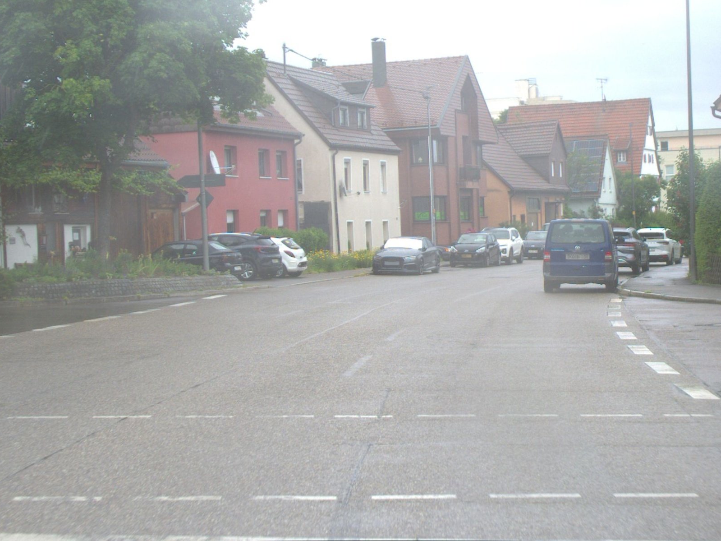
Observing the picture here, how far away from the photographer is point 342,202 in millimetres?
66872

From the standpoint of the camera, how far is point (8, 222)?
42763mm

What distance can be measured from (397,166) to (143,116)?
34.5 m

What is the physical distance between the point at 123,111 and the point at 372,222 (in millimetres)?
31275

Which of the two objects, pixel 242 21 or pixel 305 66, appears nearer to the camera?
pixel 242 21

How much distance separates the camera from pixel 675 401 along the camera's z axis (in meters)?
14.8

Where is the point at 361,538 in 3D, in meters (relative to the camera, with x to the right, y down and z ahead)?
(0.01, 1.39, 8.06)

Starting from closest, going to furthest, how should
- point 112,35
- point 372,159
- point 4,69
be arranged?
point 112,35 < point 4,69 < point 372,159

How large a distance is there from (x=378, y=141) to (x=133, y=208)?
73.9 ft

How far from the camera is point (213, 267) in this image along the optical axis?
138 feet

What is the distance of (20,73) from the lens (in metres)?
37.9

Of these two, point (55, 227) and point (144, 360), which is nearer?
point (144, 360)

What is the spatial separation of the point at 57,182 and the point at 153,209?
6995mm

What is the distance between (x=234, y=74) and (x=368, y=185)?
1169 inches

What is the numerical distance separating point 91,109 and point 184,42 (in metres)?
2.78

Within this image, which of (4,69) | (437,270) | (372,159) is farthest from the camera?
(372,159)

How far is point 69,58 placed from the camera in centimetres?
3689

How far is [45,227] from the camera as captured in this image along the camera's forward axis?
148 feet

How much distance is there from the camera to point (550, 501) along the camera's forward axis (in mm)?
9254

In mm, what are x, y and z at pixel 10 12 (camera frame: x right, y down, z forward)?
(-8539, -6259, 37824)

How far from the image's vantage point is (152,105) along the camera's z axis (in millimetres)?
39587

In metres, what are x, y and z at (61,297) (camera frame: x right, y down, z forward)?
(-6.89, 0.61, 35.70)
